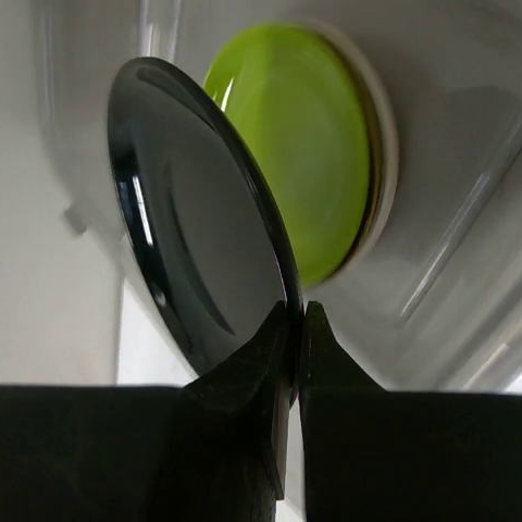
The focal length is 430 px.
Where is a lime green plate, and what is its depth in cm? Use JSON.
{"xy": [278, 82], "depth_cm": 22.0}
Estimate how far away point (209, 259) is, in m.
0.20
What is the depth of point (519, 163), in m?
0.20
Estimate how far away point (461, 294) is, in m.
0.23
